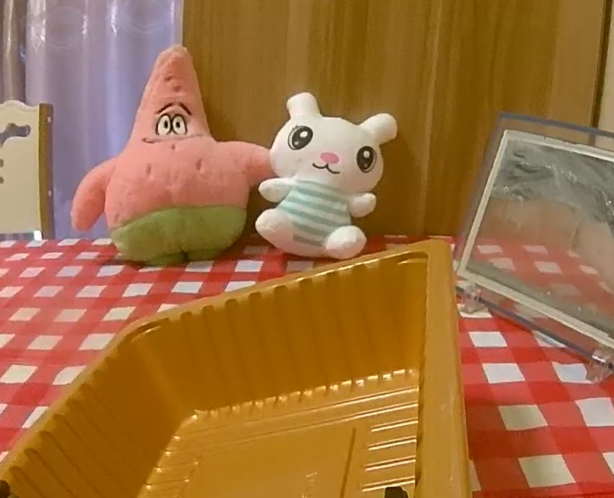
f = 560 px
Of the surface at 426,139 and the bench at 606,449, nearest the camera position is the bench at 606,449.
Of the surface at 240,48 and the gold plastic tray at 263,417, nearest the camera position is the gold plastic tray at 263,417.
Of the surface at 451,48 and the surface at 308,376, nearest the camera position is the surface at 308,376.
Of the surface at 1,320 and the surface at 144,237, nearest the camera position is the surface at 1,320.
